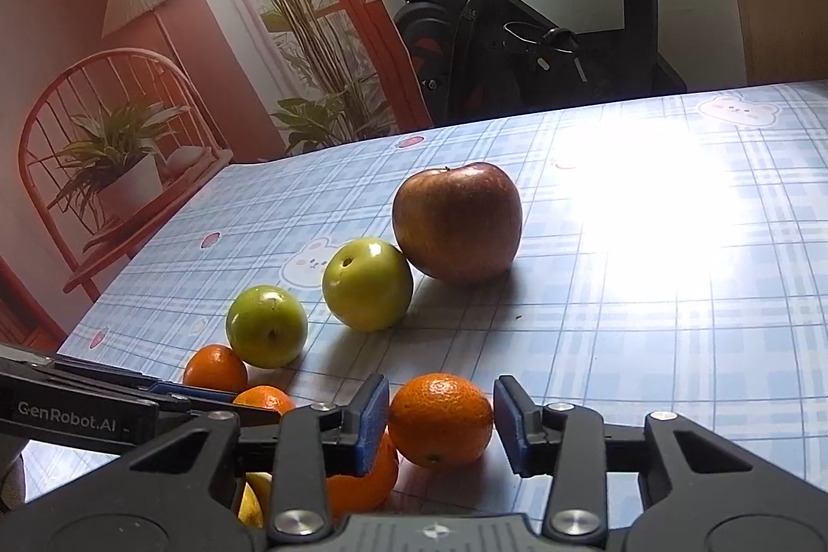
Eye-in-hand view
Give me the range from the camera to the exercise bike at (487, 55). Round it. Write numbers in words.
forty-one inches
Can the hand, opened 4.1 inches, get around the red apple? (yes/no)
yes
